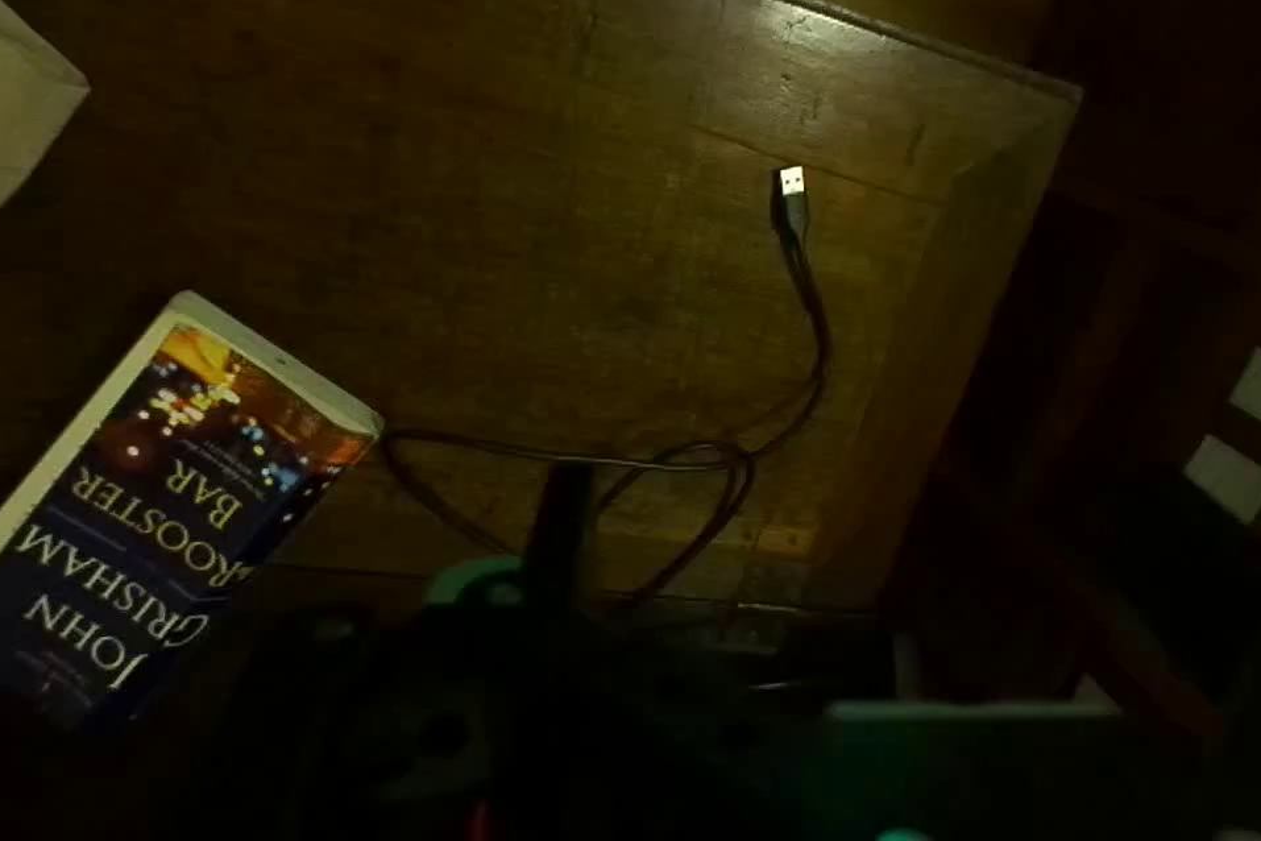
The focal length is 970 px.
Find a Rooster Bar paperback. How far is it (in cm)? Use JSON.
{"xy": [215, 436], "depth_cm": 43.9}
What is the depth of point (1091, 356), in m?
1.182
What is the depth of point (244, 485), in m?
0.446
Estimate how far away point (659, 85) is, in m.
0.462
